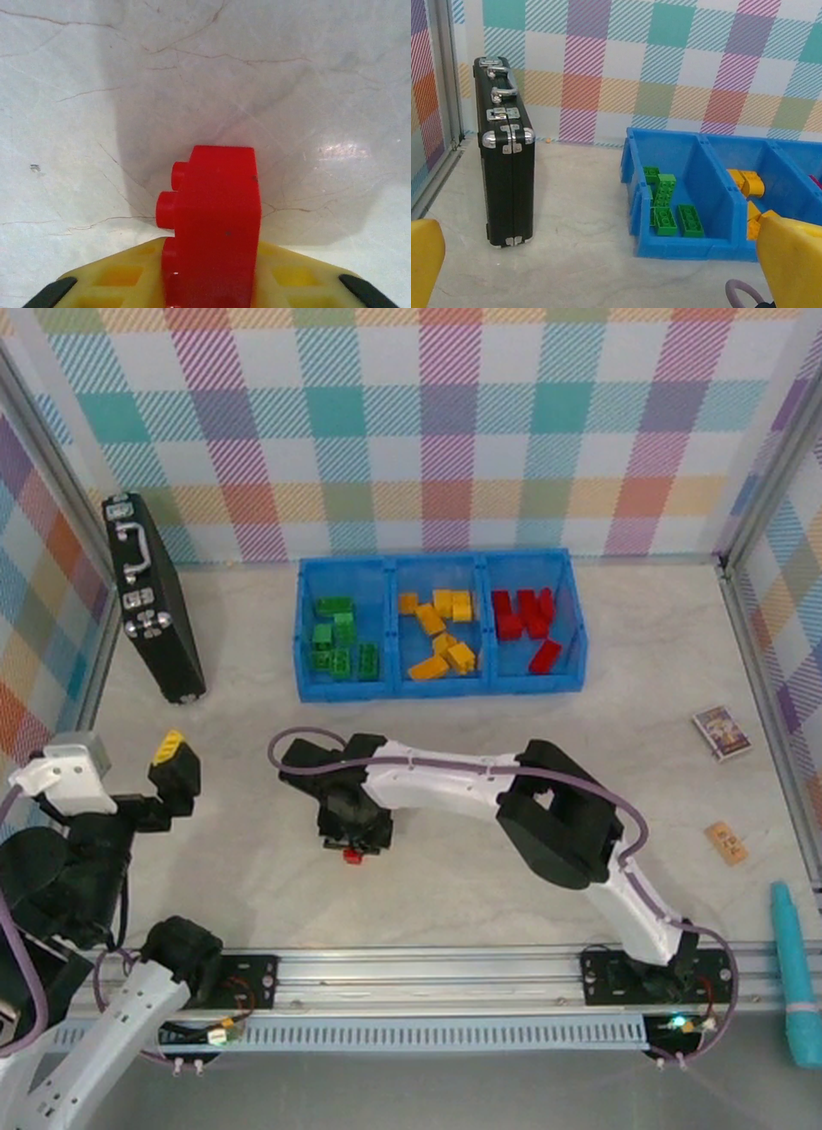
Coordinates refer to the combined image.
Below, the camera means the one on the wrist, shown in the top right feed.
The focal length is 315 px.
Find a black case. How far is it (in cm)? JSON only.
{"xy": [506, 156], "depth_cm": 38.9}
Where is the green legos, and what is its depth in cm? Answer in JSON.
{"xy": [665, 221], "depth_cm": 55.0}
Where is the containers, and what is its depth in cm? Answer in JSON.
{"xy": [689, 248], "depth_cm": 47.5}
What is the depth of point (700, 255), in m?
0.488
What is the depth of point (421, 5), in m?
0.584
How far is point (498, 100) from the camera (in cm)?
44.6
